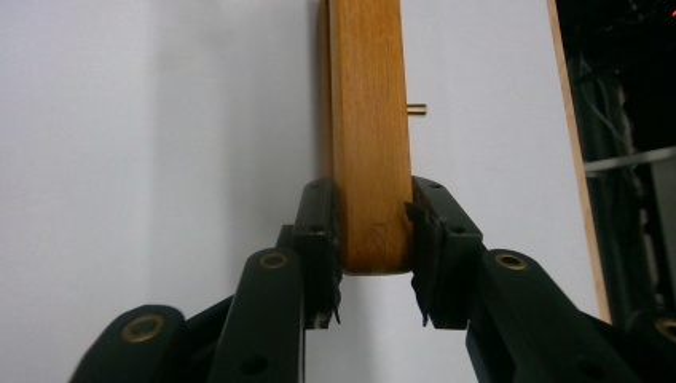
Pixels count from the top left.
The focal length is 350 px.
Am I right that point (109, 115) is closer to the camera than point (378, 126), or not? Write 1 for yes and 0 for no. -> 0
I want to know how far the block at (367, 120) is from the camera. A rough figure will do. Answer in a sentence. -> Seen from the camera, the block at (367, 120) lies at a depth of 10 cm.
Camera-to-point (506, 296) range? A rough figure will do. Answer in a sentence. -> The image puts point (506, 296) at a depth of 6 cm.
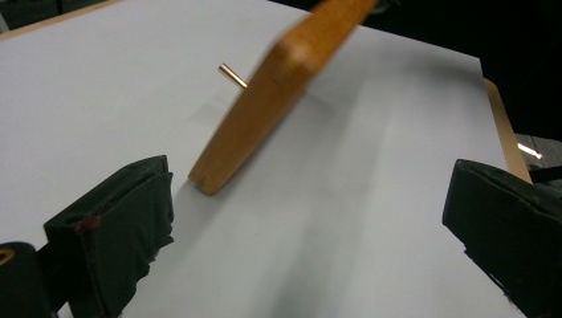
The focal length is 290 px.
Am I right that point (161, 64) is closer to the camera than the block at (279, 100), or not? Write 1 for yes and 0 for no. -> 0
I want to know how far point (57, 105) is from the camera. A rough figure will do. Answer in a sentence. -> Seen from the camera, point (57, 105) lies at a depth of 24 cm.
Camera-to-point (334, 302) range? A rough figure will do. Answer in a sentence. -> The image puts point (334, 302) at a depth of 16 cm.
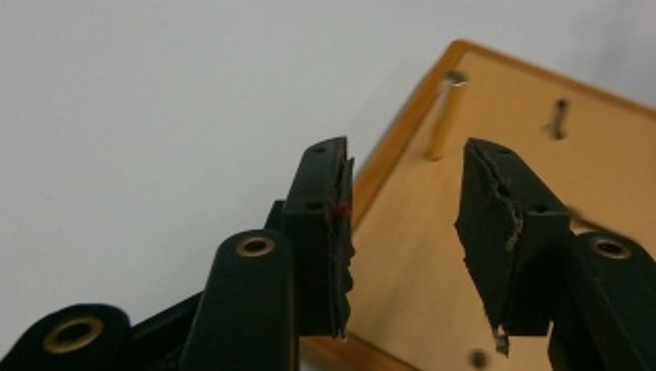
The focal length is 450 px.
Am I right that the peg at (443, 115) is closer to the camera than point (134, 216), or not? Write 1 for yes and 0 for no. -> 1
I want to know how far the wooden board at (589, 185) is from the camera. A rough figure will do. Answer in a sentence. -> Seen from the camera, the wooden board at (589, 185) lies at a depth of 17 cm.
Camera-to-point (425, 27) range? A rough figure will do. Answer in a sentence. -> The image puts point (425, 27) at a depth of 27 cm.
